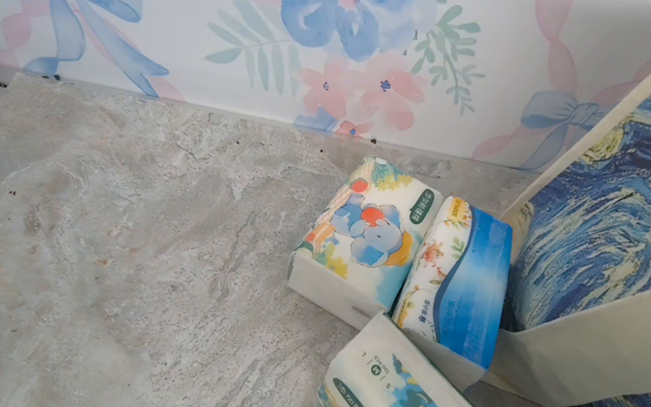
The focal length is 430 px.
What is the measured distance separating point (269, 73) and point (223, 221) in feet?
0.568

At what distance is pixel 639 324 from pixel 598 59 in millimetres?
327

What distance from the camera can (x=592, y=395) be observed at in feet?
0.939

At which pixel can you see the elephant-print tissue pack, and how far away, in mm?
(360, 233), 365 mm

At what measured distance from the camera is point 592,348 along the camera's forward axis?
0.269 metres

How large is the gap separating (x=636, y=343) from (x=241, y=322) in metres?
0.283

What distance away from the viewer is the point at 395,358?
272mm

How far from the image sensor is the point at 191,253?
39.1 centimetres

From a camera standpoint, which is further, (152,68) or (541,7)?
(152,68)

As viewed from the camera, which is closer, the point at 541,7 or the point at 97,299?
the point at 97,299

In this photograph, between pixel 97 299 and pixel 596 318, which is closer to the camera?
pixel 596 318

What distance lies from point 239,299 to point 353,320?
0.101 meters

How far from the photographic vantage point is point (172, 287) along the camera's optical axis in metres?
0.368

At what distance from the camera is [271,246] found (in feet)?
1.345

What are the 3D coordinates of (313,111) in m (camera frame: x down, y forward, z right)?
(-0.100, 0.525, -0.013)

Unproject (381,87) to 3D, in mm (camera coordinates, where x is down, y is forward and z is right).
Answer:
(-120, 498, 64)

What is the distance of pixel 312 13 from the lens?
0.446m

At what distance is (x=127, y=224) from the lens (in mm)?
397
